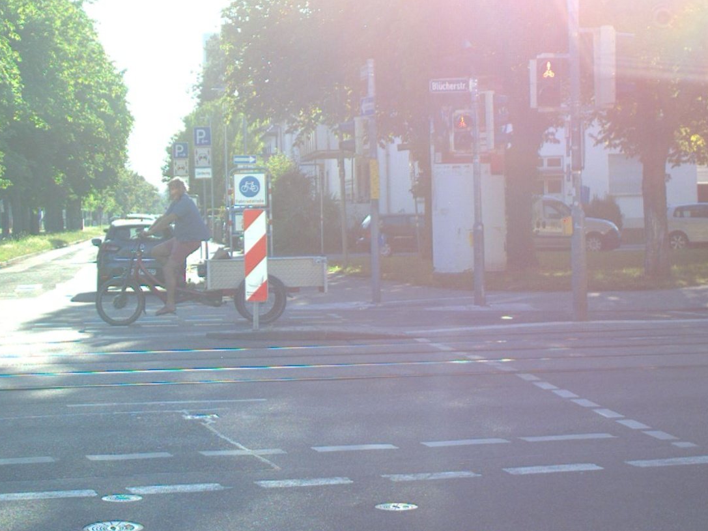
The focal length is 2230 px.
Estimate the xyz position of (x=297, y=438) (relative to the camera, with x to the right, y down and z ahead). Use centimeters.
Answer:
(-36, 109, 1422)

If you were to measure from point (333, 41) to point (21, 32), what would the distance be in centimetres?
3391

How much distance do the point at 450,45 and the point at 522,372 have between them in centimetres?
1904

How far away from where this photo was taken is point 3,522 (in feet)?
35.6

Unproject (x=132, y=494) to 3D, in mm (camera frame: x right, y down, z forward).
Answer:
(-1171, 1203, 11773)

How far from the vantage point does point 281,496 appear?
11805 millimetres

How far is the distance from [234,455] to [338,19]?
3269cm

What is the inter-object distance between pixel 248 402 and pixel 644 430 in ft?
10.8

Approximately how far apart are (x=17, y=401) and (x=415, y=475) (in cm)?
519

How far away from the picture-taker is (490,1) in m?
37.8

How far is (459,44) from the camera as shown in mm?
36953

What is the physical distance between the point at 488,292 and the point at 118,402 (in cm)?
1970

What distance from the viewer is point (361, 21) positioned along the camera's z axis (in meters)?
45.6

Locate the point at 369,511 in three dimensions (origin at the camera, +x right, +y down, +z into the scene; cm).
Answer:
(8, 122, 1117)

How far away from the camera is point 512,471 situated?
12.5 metres

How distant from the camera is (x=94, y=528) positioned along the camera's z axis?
418 inches

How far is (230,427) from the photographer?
48.7 ft

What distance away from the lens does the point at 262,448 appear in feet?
45.2
